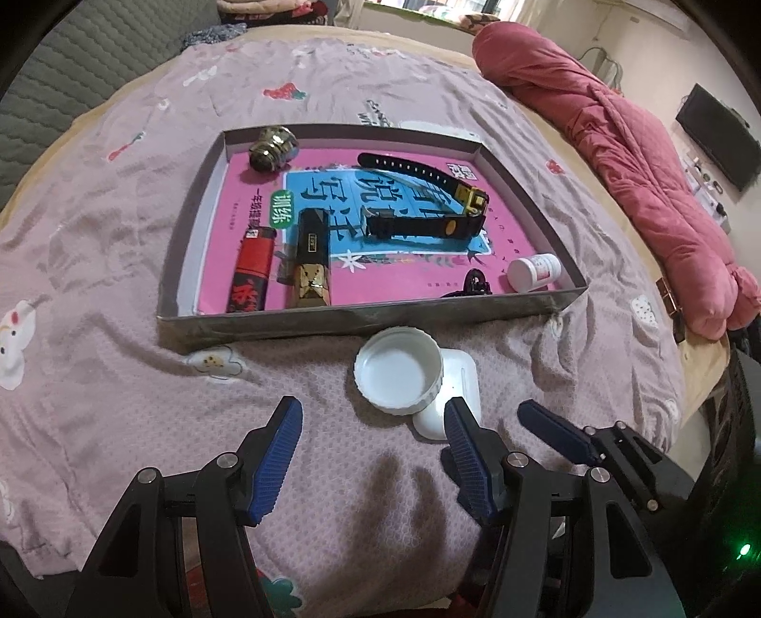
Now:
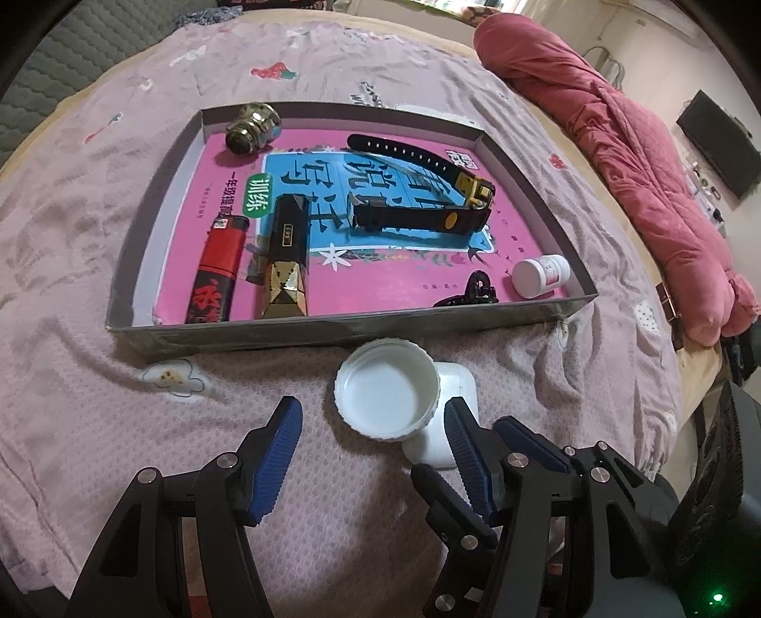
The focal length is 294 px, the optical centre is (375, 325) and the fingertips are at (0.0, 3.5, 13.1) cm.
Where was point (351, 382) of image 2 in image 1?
[368, 364]
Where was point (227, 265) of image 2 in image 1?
[260, 268]
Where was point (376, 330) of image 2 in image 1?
[388, 319]
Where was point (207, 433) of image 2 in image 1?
[243, 409]
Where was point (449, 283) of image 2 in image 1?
[450, 281]
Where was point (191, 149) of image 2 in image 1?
[217, 167]
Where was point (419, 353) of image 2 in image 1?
[425, 338]
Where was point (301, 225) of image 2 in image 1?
[323, 234]
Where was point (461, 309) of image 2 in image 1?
[460, 300]
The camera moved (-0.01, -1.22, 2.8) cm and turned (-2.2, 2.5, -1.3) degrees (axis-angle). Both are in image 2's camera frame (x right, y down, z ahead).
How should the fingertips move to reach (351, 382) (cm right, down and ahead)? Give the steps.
In image 1: (368, 364)
Lens distortion: small
Corrected for the turn = (368, 364) rotated by (2.2, -2.5, 1.3) degrees = (354, 352)
Shift in y = 352 - 382 = -30 px
Pixels from centre = 352 - 325 = 27 px
Depth = (focal length · move down - pixels from centre · move ahead) / shift = (294 · (-1.22) - 27 · 2.8) / (-30) = (-358.68 - 75.6) / (-30) = -434.28 / (-30) = 14.5 cm
Right of the camera = (x - centre x) · depth / focal length = (351 - 375) · 14.5 / 294 = -1.2 cm
Down from the camera = (y - centre y) · depth / focal length = (382 - 325) · 14.5 / 294 = 2.8 cm
From the fingertips = (right, down, depth) - fingertips = (-1.2, 2.8, 14.5) - (0.0, 3.5, 13.1) = (-1.2, -0.7, 1.4) cm
Is that point where the fingertips would close? no
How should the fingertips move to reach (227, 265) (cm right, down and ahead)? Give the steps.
In image 1: (260, 268)
Lens distortion: too large to triangulate
Depth ≈ 13.8 cm
Right of the camera ≈ -7.8 cm
Down from the camera ≈ -3.2 cm
From the fingertips = (right, down, depth) - fingertips = (-7.8, -3.2, 13.8) - (0.0, 3.5, 13.1) = (-7.8, -6.7, 0.7) cm
Is that point where the fingertips would close? no
